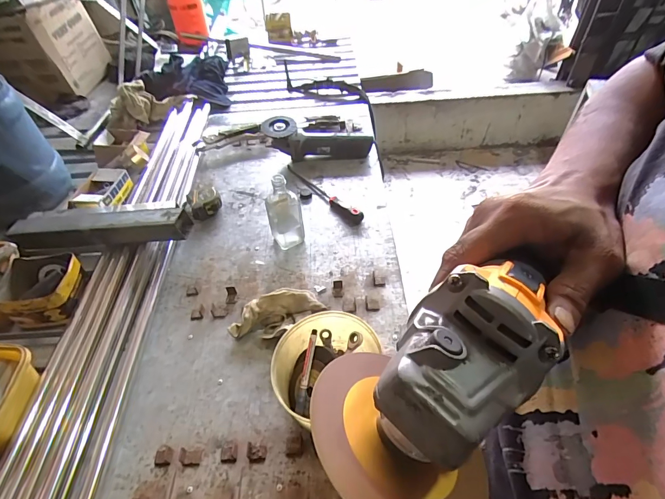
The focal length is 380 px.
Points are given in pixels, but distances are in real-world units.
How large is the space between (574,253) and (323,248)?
0.625 metres

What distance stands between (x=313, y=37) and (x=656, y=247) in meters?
1.685

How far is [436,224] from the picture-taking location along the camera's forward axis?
2.097 metres

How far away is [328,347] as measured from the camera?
618 millimetres

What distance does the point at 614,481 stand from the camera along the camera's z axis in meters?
0.201

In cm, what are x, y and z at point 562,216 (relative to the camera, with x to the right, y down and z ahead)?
(14.6, -2.1, 23.9)

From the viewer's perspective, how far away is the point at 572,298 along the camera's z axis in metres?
0.222

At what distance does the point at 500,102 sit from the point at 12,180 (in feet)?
7.105

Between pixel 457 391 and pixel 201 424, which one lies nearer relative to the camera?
pixel 457 391

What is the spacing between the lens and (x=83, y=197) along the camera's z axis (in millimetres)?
905

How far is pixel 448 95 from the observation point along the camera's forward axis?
7.188ft

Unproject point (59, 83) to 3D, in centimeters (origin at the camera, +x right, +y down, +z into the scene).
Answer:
(-94.0, -57.1, 129.5)

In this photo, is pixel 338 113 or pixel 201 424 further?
pixel 338 113

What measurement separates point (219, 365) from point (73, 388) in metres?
0.259

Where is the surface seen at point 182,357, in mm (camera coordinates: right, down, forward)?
(-271, 194, 679)

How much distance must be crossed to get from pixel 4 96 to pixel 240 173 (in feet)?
1.707

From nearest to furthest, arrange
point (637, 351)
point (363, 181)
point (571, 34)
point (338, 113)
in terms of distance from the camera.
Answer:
point (637, 351)
point (363, 181)
point (338, 113)
point (571, 34)

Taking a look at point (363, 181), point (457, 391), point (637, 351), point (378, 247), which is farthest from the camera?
point (363, 181)

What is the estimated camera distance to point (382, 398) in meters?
0.170

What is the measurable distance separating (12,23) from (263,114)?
0.781 metres

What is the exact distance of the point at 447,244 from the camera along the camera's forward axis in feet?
6.615

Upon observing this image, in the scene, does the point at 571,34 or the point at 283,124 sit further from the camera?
the point at 571,34

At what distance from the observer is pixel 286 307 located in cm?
71.0
